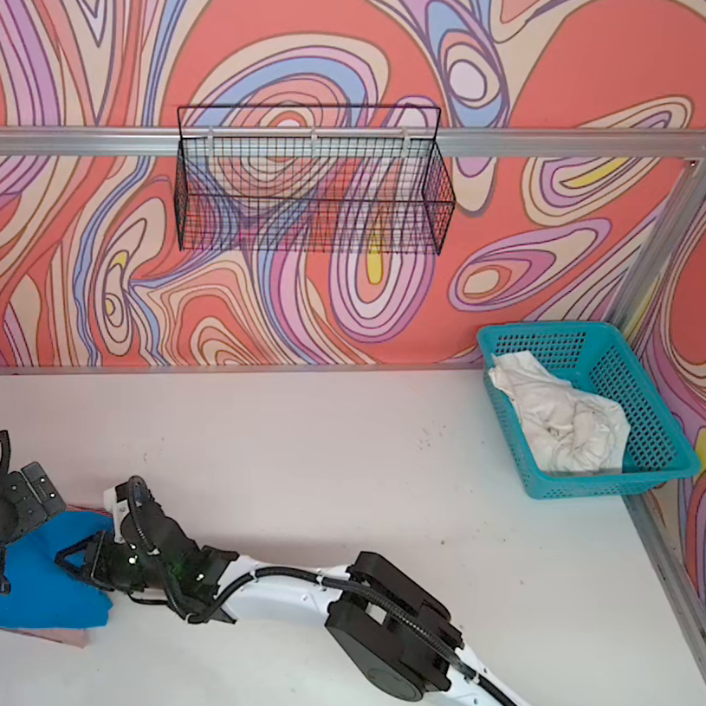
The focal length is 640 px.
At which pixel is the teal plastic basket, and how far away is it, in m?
(596, 358), 1.195 m
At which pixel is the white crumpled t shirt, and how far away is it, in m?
(570, 428), 1.093 m
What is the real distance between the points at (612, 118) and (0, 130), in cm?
89.7
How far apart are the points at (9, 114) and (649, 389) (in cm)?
110.8
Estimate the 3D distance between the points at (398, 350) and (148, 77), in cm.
65.9
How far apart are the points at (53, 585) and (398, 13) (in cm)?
88.7
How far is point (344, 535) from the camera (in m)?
0.99
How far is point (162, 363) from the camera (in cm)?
127.6
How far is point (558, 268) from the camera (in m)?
1.13
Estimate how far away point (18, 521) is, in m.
0.70
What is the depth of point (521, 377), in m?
1.20
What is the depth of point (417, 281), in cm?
115.2
